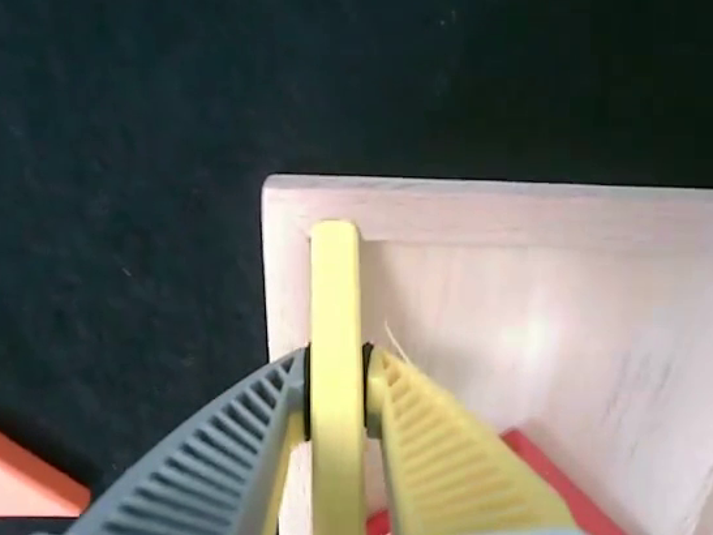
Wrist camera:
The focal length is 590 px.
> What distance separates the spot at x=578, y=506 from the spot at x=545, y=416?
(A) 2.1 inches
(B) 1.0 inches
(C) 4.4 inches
(B)
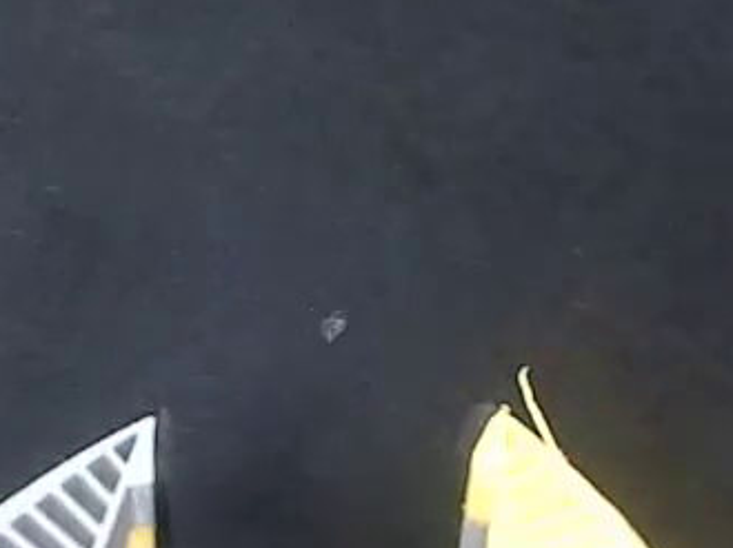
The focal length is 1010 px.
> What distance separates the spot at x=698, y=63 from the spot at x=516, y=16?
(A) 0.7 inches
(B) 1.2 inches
(B)
